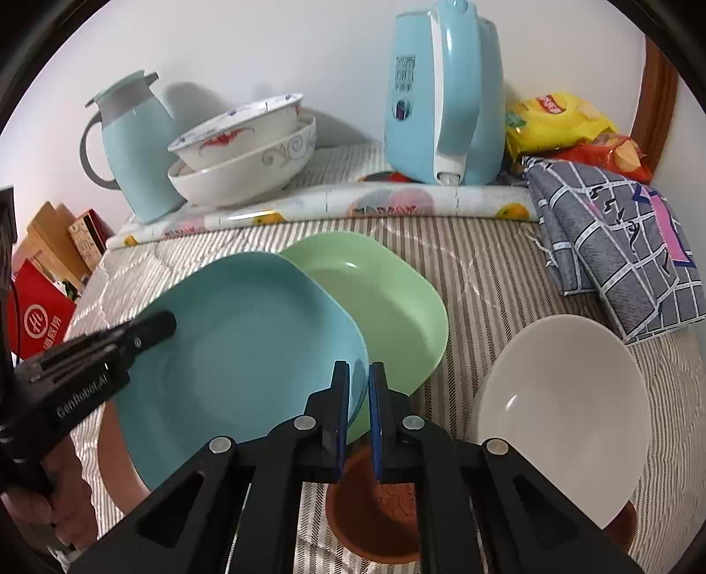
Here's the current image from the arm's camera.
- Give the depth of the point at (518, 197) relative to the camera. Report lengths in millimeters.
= 221
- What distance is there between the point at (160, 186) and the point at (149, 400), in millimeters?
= 327
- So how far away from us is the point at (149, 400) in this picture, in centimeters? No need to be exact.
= 13
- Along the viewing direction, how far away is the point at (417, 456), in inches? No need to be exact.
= 3
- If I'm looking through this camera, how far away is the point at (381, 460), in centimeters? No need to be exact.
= 7
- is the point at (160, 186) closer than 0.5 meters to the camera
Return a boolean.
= True
